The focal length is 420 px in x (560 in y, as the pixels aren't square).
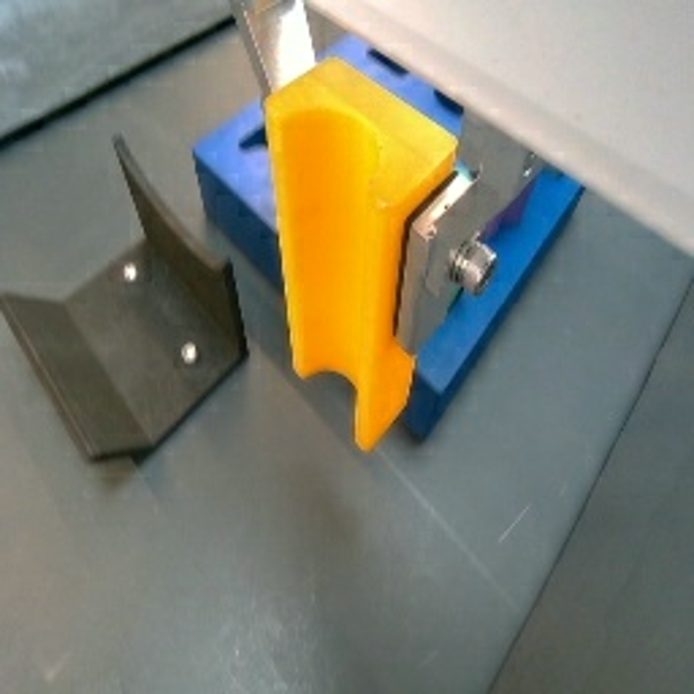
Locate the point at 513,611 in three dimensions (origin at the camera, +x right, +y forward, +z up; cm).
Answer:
(9.7, 23.3, -11.0)

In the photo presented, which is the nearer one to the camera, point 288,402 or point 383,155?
point 383,155

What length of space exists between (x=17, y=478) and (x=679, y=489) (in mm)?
381

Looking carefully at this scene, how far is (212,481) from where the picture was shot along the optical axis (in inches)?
10.20

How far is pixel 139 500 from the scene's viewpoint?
25.3 centimetres

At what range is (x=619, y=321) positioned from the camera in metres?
0.323

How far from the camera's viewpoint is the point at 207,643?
0.222m

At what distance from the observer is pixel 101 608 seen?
8.94 inches

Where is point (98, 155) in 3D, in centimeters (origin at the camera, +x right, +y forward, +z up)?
(-22.0, 38.4, 13.1)

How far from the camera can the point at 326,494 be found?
0.848 ft

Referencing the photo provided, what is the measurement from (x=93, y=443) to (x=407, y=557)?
0.597 ft

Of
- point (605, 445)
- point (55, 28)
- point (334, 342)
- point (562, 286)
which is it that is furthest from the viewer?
point (55, 28)

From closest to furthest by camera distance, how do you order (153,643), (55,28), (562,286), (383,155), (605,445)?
1. (383,155)
2. (153,643)
3. (605,445)
4. (562,286)
5. (55,28)

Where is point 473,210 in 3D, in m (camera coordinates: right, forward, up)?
(0.034, 0.106, 0.026)

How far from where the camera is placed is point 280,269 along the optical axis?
303 millimetres

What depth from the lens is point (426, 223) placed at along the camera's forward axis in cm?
10.3

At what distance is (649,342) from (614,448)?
0.299 ft

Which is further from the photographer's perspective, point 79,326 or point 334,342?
point 79,326

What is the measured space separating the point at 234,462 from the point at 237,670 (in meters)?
0.087

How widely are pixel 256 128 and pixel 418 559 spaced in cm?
26.0

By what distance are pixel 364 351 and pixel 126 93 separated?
0.412 metres

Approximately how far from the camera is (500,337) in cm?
31.3

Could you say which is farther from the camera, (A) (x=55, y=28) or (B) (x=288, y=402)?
(A) (x=55, y=28)
